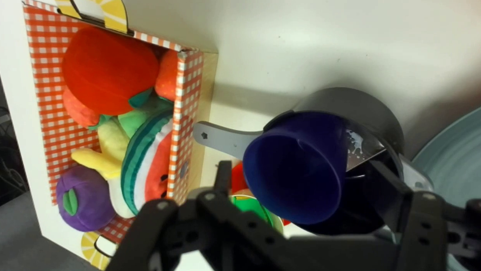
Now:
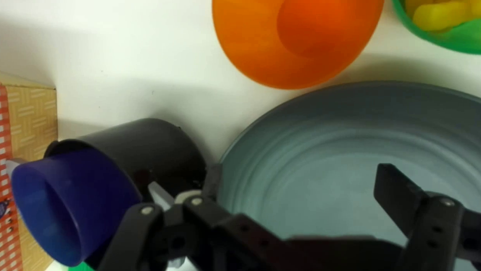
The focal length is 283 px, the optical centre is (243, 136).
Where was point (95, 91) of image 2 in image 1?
[267, 56]
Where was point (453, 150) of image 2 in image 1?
out of view
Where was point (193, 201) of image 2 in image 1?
on the gripper
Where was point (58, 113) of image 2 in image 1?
[216, 77]
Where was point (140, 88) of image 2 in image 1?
[324, 55]
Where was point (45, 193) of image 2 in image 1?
[260, 157]
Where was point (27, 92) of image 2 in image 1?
[209, 57]
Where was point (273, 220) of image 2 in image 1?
[457, 188]
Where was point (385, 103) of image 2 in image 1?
out of view
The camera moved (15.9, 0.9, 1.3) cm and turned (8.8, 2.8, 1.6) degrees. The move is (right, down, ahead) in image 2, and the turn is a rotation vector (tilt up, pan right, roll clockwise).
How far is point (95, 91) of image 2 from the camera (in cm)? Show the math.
Same point in image 1: (267, 56)
Lens distortion: small
With the camera's turn undone = (267, 56) rotated by (-8.8, -2.8, -1.6) degrees = (251, 101)
Disparity in x = 251 - 95 = 156 px
Pixels from centre = 251 - 243 = 8 px
Depth = (focal length * move right - pixels from centre * move ahead) / disparity = (283 * 15.9 - 8 * 1.3) / 156 = (4499.7 - 10.4) / 156 = 4489.3 / 156 = 28.8 cm
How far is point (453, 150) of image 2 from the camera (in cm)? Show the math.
Same point in image 1: out of view, so can't triangulate
Depth: about 18.4 cm
